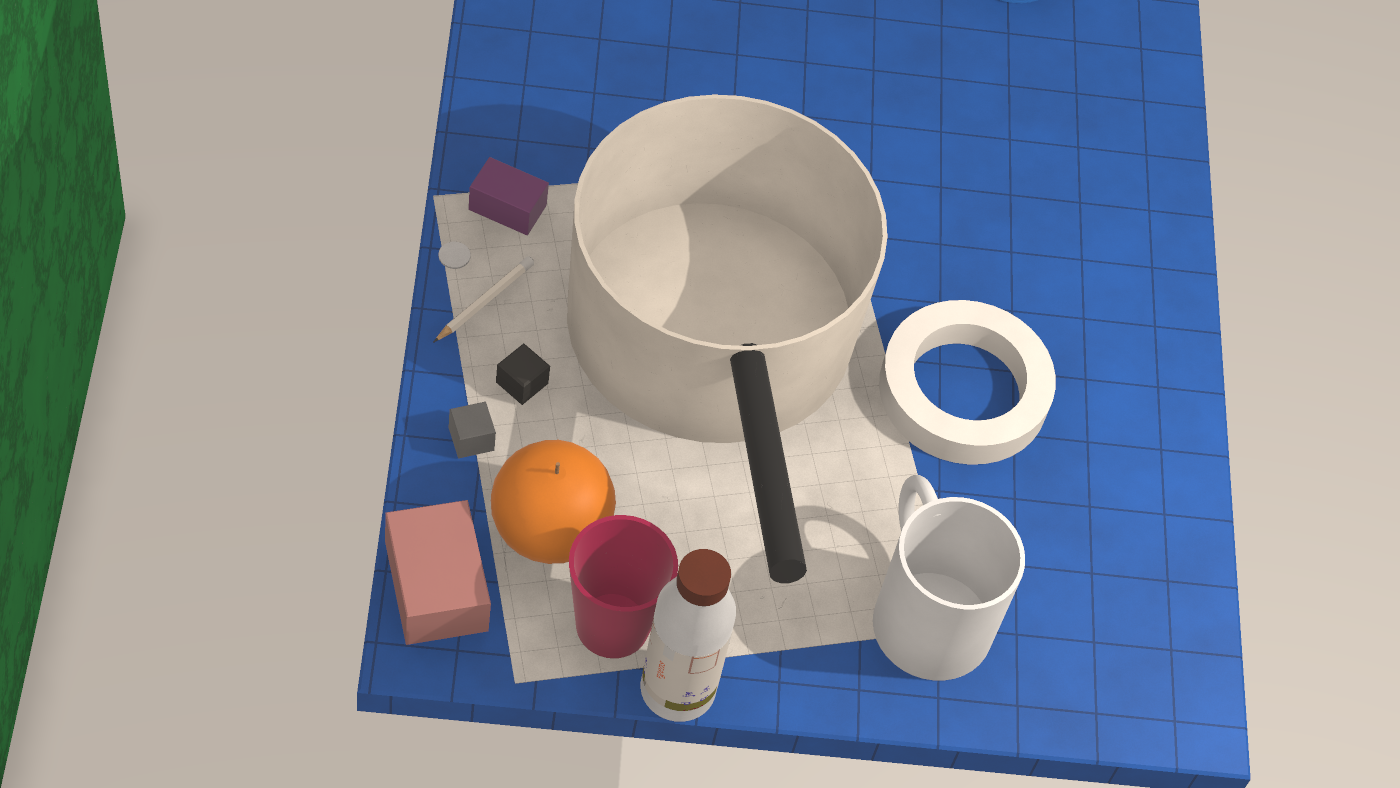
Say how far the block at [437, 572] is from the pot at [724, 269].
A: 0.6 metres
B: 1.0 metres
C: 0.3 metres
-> C
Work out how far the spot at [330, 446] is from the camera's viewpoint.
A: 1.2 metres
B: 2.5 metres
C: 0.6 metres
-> B
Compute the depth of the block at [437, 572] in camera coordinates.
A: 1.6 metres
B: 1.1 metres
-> A
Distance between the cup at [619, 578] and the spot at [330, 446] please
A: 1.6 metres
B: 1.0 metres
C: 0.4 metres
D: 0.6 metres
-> B
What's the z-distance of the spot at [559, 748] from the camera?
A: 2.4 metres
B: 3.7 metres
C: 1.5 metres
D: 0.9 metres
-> A
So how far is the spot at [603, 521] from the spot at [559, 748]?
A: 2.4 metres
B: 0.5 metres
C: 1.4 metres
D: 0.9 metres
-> D
